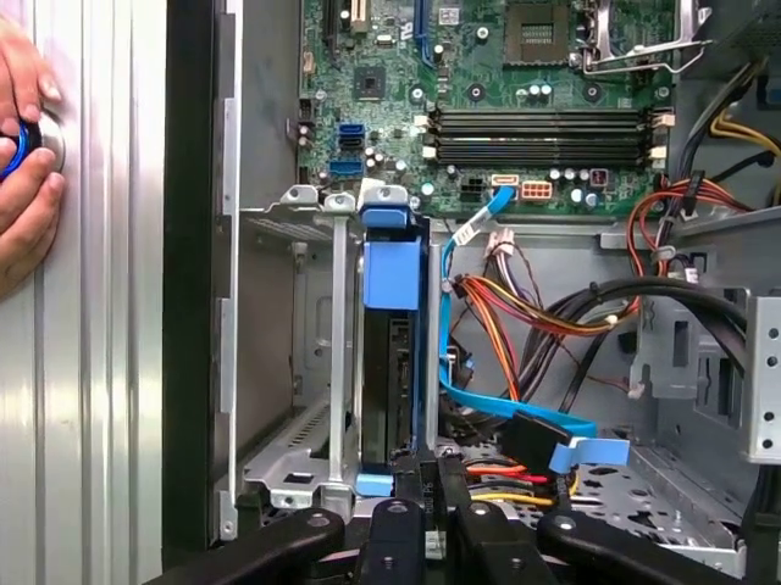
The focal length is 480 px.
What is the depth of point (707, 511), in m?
0.219
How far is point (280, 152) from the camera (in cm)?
30.3
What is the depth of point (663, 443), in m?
0.311
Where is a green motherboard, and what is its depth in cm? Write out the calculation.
Position in the image: (427, 94)
Opposite edges: (300, 108), (669, 108)
Size in pixels = 669 - 300 = 369 px
Actual size: about 23.6 cm
Depth = focal length * actual size / size in pixels = 480 * 23.6 / 369 = 30.7 cm
